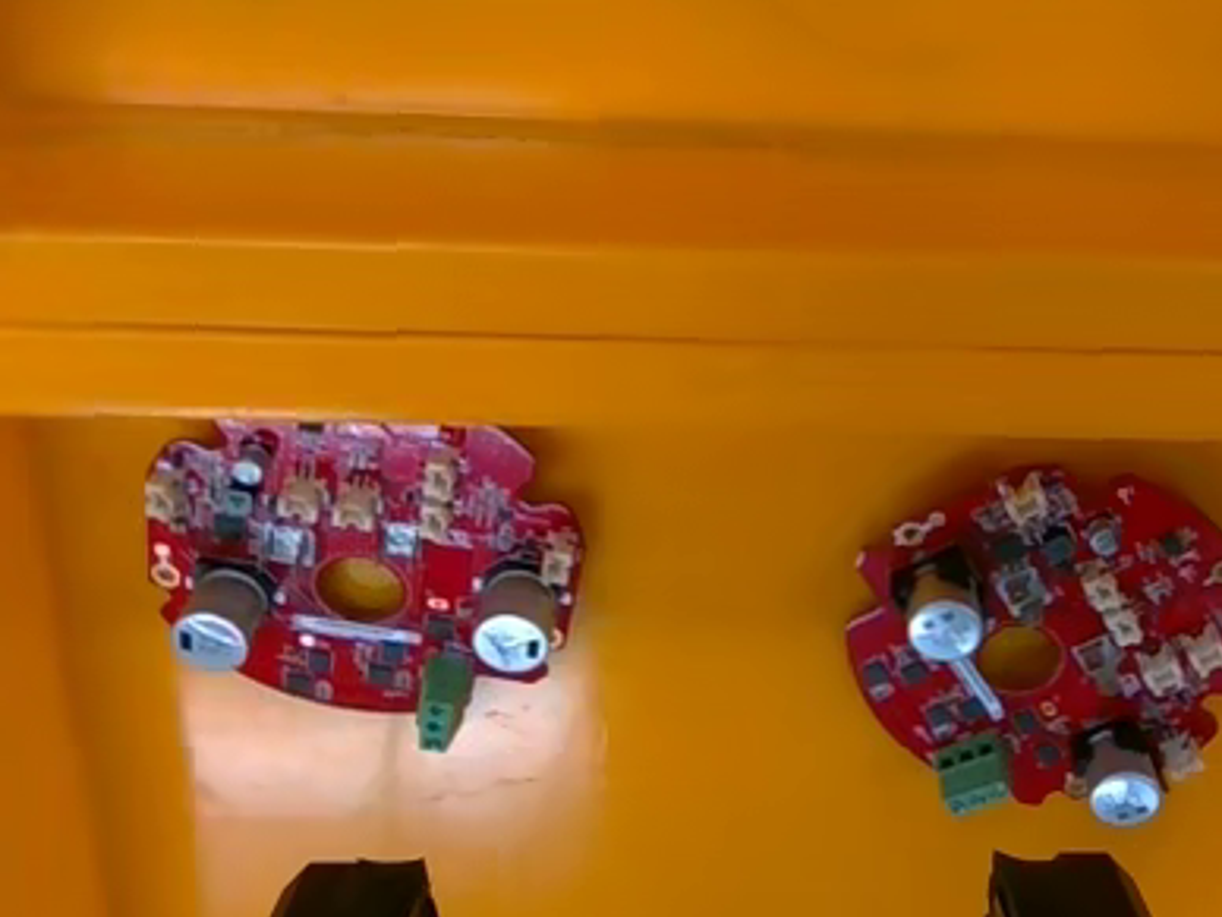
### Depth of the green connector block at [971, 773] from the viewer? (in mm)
I'd say 288 millimeters.

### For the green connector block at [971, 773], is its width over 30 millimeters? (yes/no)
no

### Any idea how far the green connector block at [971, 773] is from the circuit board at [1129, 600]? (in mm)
Around 57 millimeters, point to point.

